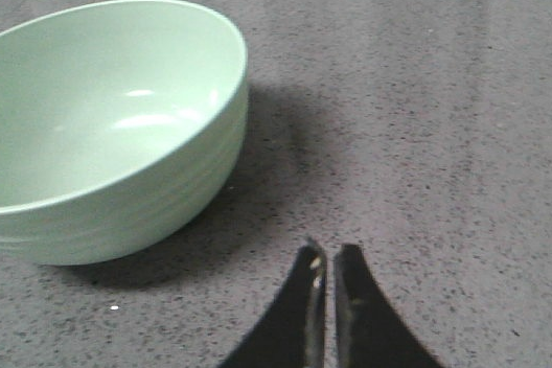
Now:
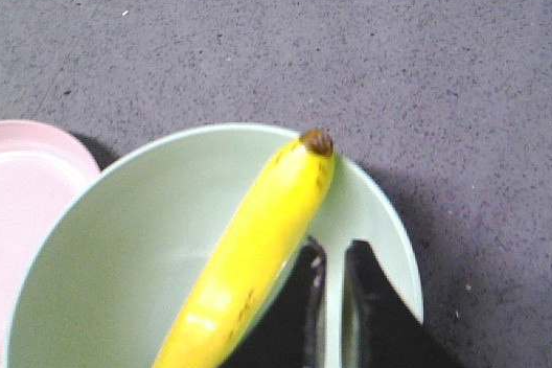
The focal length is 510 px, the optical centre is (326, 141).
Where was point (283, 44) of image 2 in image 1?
hidden
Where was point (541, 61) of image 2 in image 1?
[357, 3]
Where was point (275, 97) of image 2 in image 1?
hidden
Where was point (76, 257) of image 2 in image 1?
out of view
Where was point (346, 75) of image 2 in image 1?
hidden
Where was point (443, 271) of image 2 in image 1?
[294, 121]
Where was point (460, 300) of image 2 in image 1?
[308, 134]
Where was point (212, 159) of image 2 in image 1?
[80, 41]
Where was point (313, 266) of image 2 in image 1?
on the gripper
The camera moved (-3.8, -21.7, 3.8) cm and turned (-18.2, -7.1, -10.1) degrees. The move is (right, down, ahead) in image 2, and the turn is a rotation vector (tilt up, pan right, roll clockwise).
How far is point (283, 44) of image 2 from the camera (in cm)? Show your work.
Same point in image 1: hidden, so can't triangulate
Estimated depth ≈ 43.9 cm
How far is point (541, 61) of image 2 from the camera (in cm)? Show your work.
Same point in image 1: (357, 3)
Lens distortion: small
With the camera's turn undone = (357, 3) rotated by (18.2, 7.1, 10.1) degrees = (476, -183)
Parallax in y = -183 - 61 = -244 px
Pixels from centre = -183 - 141 = -324 px
Depth = (focal length × move down - pixels from centre × move ahead) / parallax = (510 × (-21.7) - (-324) × 3.8) / (-244) = (-11067 - (-1231.2)) / (-244) = -9835.8 / (-244) = 40.3 cm
